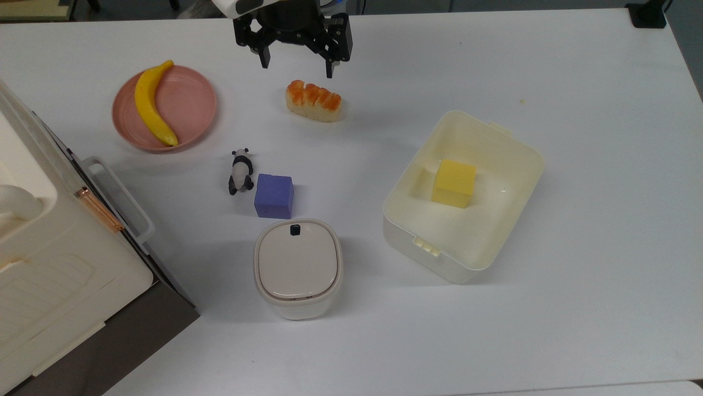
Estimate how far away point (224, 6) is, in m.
0.492
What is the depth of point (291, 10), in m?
0.546
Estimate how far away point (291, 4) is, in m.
0.537
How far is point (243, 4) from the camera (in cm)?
50.1
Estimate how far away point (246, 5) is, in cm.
50.4
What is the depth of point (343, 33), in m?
0.603
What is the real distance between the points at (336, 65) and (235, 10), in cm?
19.6
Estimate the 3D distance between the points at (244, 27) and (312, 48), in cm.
9.0
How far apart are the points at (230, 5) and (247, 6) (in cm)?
2.0
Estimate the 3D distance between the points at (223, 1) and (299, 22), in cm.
10.1
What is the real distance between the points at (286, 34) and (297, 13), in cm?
7.1
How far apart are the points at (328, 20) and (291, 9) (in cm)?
6.9
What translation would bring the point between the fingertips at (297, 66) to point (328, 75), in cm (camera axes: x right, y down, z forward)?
4.3, 1.5, -1.2
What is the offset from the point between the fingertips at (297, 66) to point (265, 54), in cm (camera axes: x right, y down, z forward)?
-4.3, -1.2, -1.8
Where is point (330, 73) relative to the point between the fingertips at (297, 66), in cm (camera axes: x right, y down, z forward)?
4.7, 1.4, -1.6
